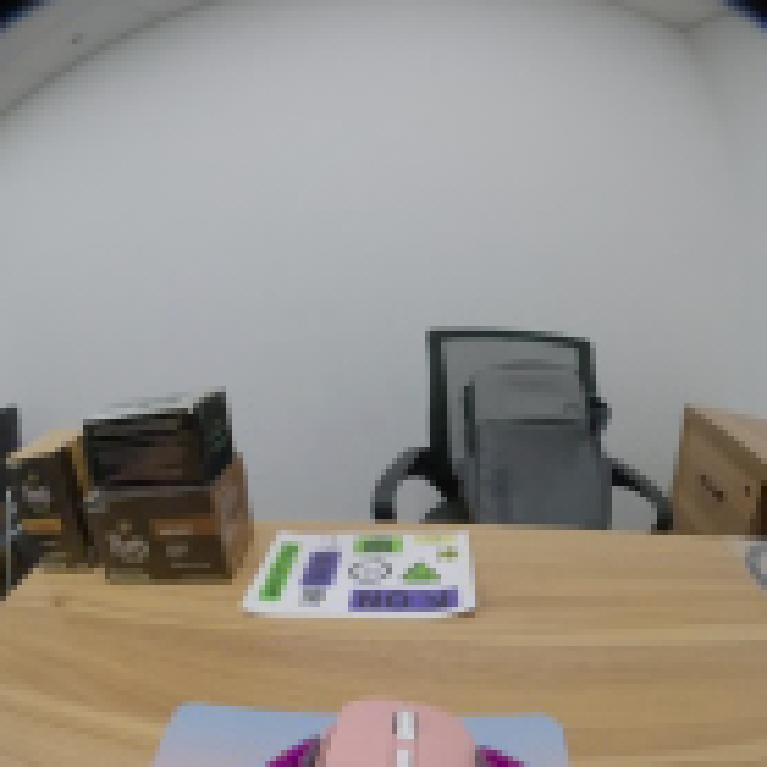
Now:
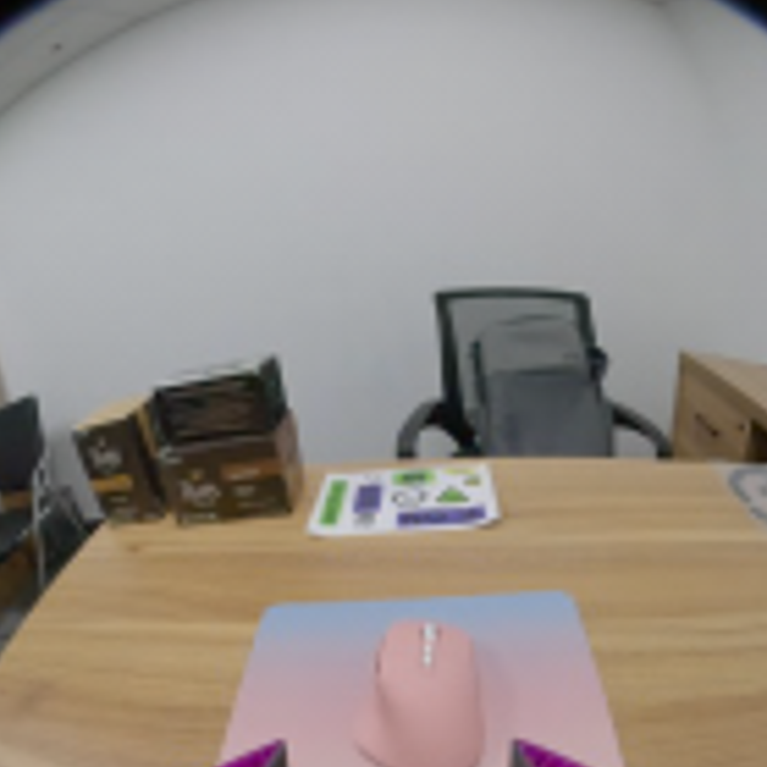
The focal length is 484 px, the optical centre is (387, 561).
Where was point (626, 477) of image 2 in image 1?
[629, 555]
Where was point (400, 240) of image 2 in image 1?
[396, 273]
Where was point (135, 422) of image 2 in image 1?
[68, 457]
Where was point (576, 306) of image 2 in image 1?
[578, 351]
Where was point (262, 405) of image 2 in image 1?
[199, 450]
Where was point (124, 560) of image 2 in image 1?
[46, 614]
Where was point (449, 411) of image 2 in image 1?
[435, 460]
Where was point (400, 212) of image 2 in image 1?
[398, 243]
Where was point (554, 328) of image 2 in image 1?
[553, 375]
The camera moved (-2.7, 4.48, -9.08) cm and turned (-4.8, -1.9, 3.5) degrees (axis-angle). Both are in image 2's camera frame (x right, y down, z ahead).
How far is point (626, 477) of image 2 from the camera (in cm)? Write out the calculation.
Match in image 1: (629, 555)
Lens distortion: too large to triangulate
Depth by eye ≈ 54.4 cm
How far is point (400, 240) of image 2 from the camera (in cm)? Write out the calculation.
Match in image 1: (396, 273)
Lens distortion: too large to triangulate
Depth by eye ≈ 133.0 cm
